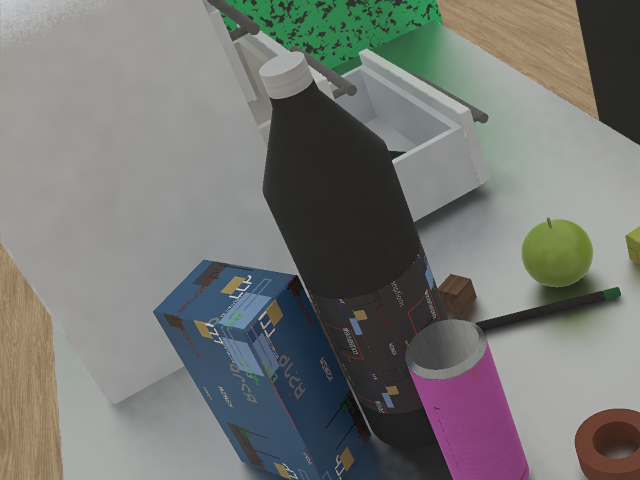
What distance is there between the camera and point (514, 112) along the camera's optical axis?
103.5 centimetres

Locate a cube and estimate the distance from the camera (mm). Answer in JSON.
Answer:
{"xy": [457, 293], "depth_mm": 776}

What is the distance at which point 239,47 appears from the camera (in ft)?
3.335

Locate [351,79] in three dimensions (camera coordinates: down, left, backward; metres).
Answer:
(-0.195, -0.038, -1.085)

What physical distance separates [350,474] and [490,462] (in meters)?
0.135

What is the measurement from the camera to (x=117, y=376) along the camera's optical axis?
0.844m

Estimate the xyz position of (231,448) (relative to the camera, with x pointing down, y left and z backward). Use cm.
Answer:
(17.6, 7.5, -75.3)

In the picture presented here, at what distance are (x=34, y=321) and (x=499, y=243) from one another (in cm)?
210.6

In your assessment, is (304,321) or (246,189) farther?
(246,189)

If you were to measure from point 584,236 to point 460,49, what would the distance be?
0.540 m

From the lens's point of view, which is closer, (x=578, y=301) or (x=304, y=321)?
(x=304, y=321)

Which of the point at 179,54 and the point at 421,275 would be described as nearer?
the point at 421,275

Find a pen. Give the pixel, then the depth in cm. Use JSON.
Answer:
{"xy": [549, 308], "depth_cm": 74.5}

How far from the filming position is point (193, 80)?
750 millimetres

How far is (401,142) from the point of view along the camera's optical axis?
3.435 feet

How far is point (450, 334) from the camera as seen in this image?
1.869 feet

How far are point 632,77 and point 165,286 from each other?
862 millimetres

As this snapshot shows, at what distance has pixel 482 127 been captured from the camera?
3.390 ft

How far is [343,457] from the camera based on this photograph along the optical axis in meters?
0.682
